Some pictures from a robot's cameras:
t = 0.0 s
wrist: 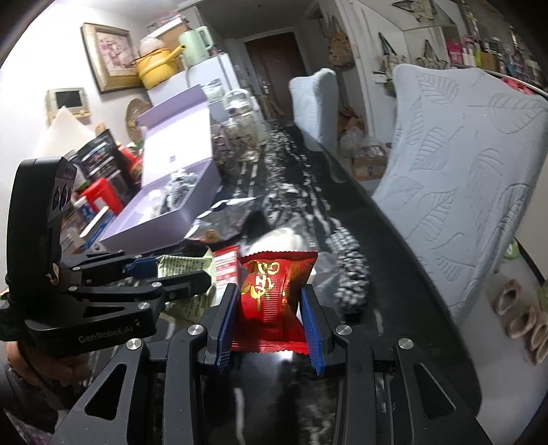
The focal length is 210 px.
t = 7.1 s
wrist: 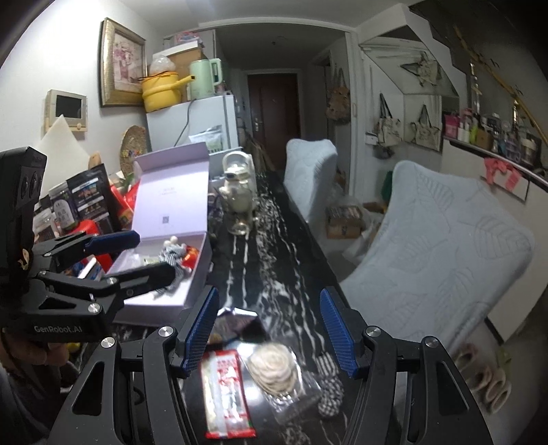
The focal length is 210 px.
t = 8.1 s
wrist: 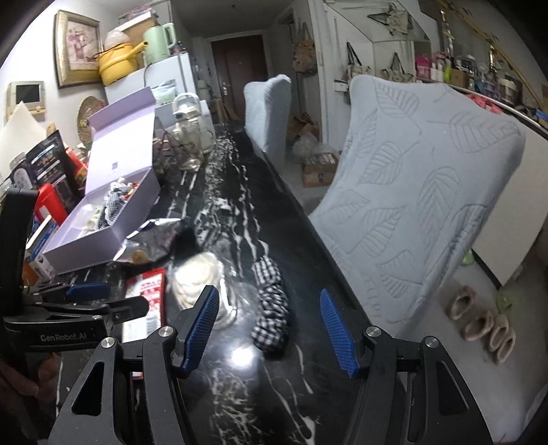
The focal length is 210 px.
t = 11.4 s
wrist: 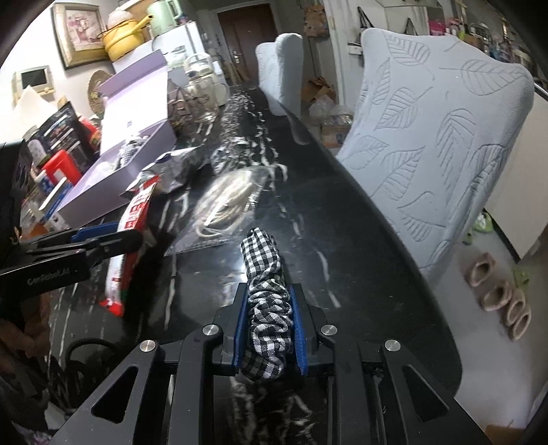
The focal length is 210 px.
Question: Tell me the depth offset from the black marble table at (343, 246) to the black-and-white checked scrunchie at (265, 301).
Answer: approximately -5.1 centimeters

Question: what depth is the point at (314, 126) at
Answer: approximately 171.3 centimeters

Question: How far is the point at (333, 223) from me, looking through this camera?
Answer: approximately 16.9 centimeters

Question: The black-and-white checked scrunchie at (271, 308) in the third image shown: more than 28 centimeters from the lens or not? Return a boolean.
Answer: false

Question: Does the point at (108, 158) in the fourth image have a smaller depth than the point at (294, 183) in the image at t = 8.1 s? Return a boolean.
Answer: true

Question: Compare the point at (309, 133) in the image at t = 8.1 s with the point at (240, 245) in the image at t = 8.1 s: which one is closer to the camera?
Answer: the point at (240, 245) in the image at t = 8.1 s

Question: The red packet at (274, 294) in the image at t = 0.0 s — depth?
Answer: approximately 10.4 centimeters

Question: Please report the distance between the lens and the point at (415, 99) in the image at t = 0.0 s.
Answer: approximately 33.9 centimeters

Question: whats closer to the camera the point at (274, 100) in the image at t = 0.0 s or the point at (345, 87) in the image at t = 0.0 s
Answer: the point at (345, 87) in the image at t = 0.0 s

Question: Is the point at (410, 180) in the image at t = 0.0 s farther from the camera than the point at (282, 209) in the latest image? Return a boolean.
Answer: true

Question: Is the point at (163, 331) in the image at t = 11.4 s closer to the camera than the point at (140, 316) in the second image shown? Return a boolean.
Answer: true

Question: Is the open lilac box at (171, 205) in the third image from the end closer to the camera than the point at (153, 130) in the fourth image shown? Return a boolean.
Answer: false

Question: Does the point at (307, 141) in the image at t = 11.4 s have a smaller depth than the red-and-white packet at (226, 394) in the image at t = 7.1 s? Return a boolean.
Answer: false

